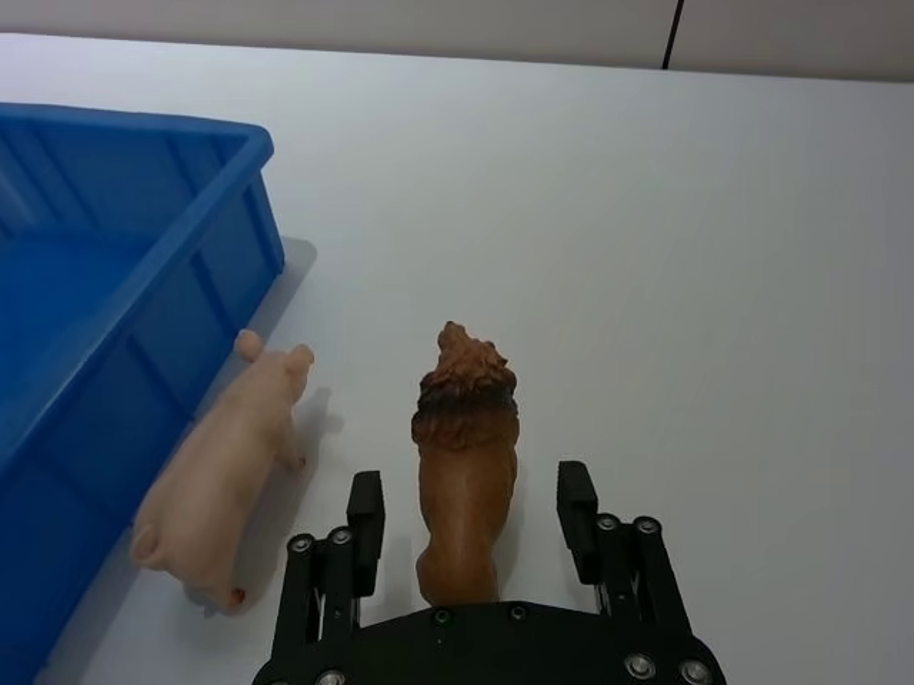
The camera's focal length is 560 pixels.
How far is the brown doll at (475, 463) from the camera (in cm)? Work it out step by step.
Physical size ≈ 2.8 cm
Opposite edges: (419, 463), (516, 463)
Size in pixels = 516 - 419 = 97 px
Distance = focal length * physical size / size in pixels = 560 * 2.8 / 97 = 16.2 cm
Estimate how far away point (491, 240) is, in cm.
31.8
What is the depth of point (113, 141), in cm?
27.3
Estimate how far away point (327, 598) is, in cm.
12.9
